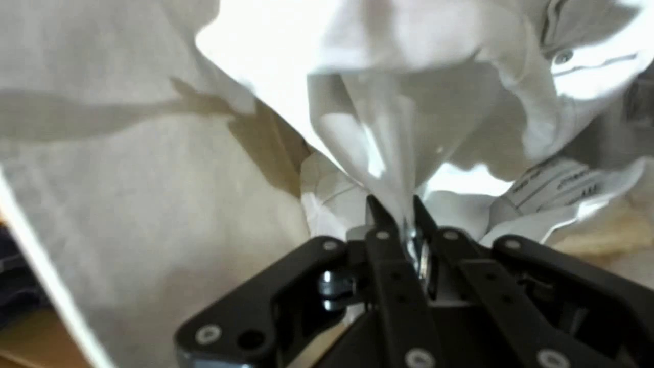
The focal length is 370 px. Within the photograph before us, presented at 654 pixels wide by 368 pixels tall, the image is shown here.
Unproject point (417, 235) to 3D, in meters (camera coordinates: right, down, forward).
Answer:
(0.035, 0.020, 0.150)

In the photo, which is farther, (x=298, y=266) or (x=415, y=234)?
(x=415, y=234)

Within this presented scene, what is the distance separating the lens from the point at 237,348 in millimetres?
84

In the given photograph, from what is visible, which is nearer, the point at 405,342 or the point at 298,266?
the point at 405,342

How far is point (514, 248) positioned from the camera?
12.0 cm

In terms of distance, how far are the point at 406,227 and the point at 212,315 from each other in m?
0.08

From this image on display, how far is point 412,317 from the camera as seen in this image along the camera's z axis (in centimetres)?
8.2

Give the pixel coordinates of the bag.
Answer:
[154, 204]

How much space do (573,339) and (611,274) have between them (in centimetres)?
4.5

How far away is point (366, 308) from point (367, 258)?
1.7 centimetres

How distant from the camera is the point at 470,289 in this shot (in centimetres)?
9.7

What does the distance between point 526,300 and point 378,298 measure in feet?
0.11

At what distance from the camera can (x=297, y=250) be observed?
0.388 feet

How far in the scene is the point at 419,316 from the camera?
0.271 ft

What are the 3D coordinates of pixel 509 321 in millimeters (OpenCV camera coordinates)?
(39, 30, 81)

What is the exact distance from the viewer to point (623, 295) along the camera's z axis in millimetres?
97

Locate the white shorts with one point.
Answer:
[414, 48]

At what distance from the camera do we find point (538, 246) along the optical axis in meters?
0.12
